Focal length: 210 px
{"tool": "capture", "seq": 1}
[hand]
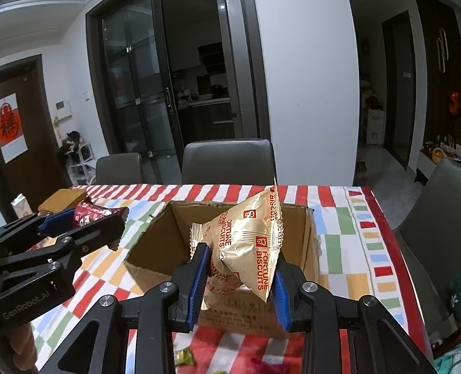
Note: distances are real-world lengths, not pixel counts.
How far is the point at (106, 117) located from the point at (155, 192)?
151.0cm.

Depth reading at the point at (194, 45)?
297.5cm.

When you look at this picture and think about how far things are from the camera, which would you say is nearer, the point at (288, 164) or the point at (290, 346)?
The point at (290, 346).

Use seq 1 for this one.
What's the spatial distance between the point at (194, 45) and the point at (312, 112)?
294.5cm.

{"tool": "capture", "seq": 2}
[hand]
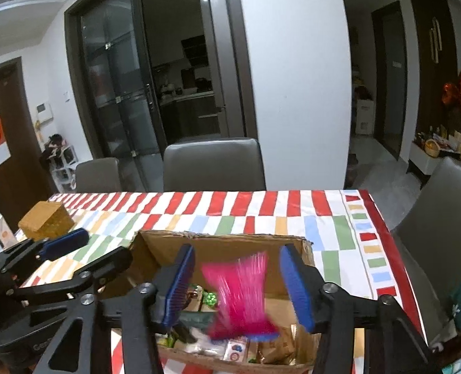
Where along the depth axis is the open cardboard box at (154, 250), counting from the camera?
29.1cm.

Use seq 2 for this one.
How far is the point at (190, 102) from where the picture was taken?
326.2cm.

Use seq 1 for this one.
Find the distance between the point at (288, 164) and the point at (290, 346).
127.5cm.

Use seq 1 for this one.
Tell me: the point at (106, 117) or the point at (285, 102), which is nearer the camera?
The point at (285, 102).

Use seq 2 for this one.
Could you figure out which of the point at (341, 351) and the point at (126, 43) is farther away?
The point at (126, 43).

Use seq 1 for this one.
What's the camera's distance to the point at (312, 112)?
117.5cm.

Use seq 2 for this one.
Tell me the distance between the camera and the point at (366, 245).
35.6cm.

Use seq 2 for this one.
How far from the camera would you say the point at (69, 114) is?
147.9cm.

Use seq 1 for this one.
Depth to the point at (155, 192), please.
72.7cm.

